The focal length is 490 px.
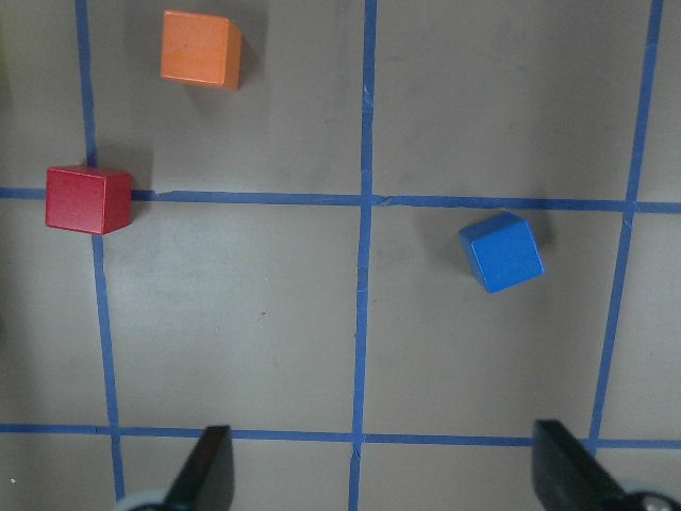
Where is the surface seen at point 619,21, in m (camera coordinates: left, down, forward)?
(-0.231, -0.195, 0.409)

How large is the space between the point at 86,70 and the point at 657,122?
49.4 centimetres

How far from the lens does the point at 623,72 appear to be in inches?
16.46

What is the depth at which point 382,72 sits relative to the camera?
421 mm

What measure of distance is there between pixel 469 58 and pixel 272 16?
0.168 m

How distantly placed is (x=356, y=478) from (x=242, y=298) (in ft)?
0.729

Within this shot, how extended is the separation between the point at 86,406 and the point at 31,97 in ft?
0.972

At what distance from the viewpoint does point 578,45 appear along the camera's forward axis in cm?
41.4

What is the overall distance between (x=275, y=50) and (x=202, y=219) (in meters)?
0.161

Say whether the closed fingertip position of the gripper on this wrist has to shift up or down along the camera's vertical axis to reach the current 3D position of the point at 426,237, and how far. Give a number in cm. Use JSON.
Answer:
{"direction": "up", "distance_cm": 7.4}

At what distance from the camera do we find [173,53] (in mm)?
373

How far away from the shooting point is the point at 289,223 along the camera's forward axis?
0.451 meters

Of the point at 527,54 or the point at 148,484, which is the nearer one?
the point at 527,54

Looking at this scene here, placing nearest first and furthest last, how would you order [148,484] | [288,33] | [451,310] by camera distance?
[288,33], [451,310], [148,484]

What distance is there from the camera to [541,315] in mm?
467

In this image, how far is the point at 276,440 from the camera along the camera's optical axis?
1.642 ft

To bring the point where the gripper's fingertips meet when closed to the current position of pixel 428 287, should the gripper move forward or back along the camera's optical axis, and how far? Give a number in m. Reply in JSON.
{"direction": "forward", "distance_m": 0.303}

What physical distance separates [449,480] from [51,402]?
410 millimetres

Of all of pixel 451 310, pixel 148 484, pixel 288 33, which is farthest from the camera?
pixel 148 484

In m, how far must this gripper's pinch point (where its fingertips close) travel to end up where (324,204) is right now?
0.306

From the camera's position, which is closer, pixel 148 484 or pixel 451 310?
pixel 451 310

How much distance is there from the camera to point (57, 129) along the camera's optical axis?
1.427 ft

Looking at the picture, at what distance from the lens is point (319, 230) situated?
1.482 feet

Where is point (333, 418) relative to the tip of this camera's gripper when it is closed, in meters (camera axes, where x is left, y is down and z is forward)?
(0.021, 0.105, 0.334)

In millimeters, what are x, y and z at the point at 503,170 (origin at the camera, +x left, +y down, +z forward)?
(-142, -75, 438)

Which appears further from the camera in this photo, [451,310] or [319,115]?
[451,310]

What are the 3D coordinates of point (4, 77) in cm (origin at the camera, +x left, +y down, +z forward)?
(29.3, -15.4, 42.5)
